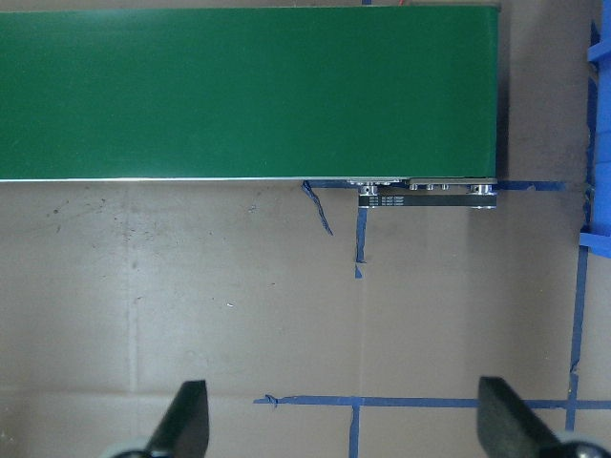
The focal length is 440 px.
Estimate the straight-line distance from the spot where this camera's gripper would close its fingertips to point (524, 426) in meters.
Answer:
0.064

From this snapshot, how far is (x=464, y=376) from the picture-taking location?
19.14 inches

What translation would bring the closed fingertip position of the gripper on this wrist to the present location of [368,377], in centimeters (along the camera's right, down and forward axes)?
(5.6, 10.5, 32.8)

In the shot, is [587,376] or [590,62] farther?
[587,376]

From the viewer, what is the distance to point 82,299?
48.6 centimetres

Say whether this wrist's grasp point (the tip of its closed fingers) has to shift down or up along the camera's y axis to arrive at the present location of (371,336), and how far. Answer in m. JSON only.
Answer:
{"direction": "down", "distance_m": 0.059}

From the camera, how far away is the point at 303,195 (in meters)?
0.473

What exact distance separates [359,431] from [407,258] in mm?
201

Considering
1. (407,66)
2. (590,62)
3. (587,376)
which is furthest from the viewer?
(587,376)

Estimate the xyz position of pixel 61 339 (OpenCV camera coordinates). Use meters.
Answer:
(-0.272, 0.122, 0.490)

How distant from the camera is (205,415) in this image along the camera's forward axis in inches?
5.69

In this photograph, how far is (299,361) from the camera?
19.20 inches

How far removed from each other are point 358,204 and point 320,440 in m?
0.269

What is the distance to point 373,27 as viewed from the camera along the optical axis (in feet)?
1.283

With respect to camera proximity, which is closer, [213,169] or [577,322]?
[213,169]

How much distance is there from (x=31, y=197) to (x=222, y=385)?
0.960 ft

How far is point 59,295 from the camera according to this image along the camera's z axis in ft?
1.594

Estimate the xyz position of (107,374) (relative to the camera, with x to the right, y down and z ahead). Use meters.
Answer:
(-0.222, 0.162, 0.492)

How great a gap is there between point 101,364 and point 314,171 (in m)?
0.322

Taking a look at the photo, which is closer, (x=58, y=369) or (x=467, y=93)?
(x=467, y=93)

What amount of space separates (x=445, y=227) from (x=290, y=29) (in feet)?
0.827

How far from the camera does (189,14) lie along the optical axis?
1.289 ft

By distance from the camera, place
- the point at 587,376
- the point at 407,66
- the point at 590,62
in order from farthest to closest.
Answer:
the point at 587,376
the point at 590,62
the point at 407,66

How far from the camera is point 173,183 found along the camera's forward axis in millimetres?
475

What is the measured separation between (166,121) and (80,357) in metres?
0.285

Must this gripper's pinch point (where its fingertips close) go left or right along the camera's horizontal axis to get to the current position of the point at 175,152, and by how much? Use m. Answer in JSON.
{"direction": "left", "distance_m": 0.131}

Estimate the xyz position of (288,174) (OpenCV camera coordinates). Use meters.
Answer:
(-0.017, -0.050, 0.400)
